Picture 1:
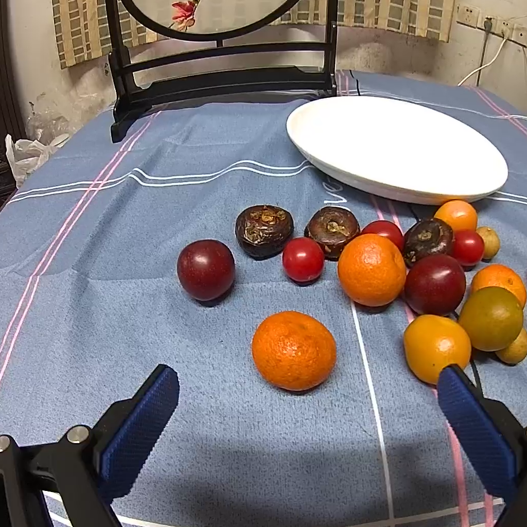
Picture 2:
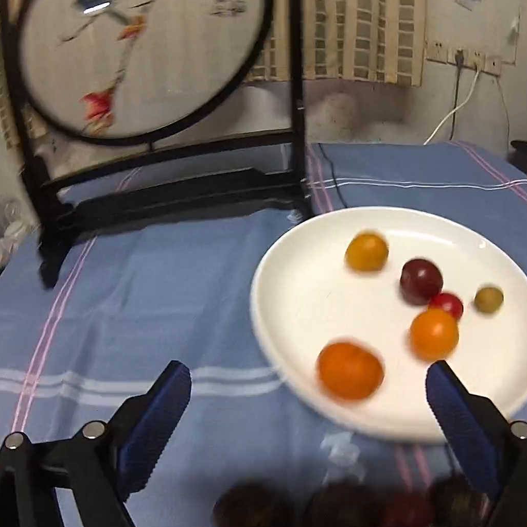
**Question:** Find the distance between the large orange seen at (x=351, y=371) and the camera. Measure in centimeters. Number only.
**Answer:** 18.3

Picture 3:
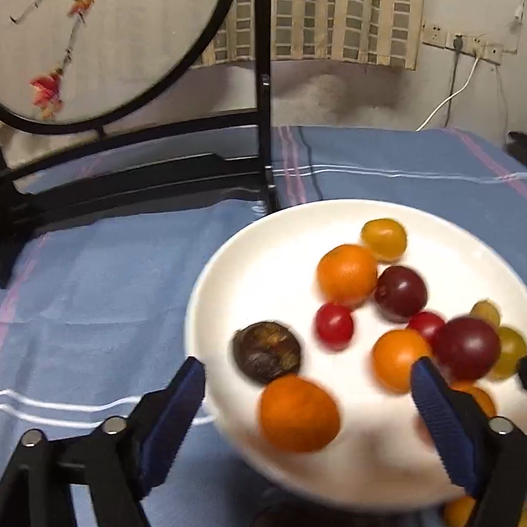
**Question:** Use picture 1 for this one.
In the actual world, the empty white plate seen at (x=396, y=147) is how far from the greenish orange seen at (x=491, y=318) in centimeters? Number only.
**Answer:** 26.9

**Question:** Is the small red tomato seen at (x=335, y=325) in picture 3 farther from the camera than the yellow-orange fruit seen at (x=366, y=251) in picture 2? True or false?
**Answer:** False

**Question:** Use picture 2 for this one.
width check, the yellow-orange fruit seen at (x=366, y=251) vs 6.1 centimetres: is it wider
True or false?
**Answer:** False

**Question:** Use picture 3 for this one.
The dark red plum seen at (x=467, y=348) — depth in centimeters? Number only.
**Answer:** 16.0

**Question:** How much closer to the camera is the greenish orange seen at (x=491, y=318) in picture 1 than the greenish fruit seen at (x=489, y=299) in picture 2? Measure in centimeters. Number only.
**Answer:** 9.9

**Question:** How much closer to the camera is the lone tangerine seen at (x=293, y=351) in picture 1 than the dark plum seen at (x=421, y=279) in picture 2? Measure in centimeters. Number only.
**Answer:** 10.4

